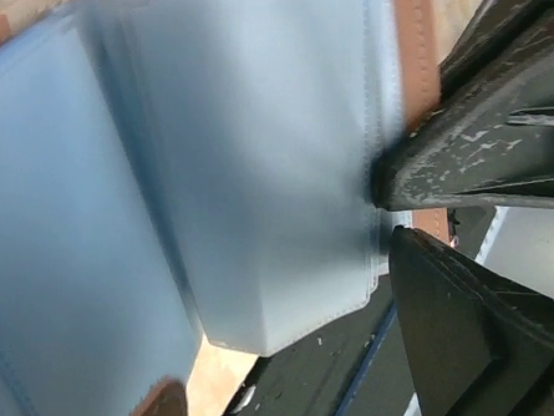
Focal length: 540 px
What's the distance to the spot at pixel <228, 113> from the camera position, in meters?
I'd say 0.112 m.
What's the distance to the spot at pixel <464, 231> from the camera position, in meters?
I'd say 0.364 m.
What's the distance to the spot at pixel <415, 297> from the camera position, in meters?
I'd say 0.129 m.
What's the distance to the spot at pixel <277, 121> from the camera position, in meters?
I'd say 0.117 m.
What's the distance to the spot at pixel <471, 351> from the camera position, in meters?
I'd say 0.099 m.
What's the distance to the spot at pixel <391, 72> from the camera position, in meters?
I'd say 0.125 m.
